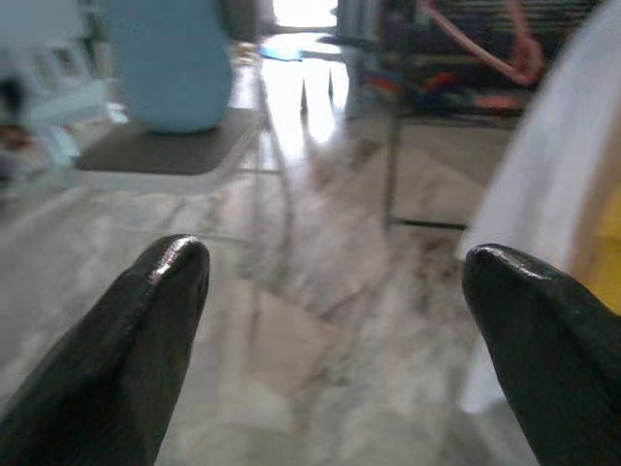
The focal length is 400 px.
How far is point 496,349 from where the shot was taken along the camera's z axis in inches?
3.47

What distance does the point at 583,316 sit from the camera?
0.066m

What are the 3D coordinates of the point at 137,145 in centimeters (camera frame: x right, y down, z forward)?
(-39.1, -19.5, 87.3)

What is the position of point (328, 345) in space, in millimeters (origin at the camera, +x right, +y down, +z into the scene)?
(35, 260, 913)

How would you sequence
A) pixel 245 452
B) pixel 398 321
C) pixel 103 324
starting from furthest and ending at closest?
pixel 398 321
pixel 245 452
pixel 103 324

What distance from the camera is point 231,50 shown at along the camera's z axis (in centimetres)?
85.5

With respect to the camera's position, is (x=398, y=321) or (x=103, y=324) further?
(x=398, y=321)

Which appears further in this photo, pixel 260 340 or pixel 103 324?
pixel 260 340

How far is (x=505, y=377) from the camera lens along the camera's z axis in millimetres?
85

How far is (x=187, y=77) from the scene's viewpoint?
32.99 inches

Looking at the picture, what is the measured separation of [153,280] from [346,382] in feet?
2.769

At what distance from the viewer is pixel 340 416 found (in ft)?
2.651

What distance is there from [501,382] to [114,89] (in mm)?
1065

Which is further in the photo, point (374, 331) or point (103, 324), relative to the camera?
point (374, 331)

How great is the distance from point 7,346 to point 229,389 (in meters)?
0.576

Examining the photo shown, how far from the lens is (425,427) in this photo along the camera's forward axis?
2.592 ft

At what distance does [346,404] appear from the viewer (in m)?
0.821

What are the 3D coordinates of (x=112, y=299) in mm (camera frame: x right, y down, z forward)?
(-35, 12, 69)

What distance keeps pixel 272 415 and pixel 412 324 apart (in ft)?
1.243

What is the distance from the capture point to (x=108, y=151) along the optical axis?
86.2cm

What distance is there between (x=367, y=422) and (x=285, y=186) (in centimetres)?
68.7

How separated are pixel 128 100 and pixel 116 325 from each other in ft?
3.094

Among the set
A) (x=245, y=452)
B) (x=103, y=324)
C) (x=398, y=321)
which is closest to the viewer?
(x=103, y=324)
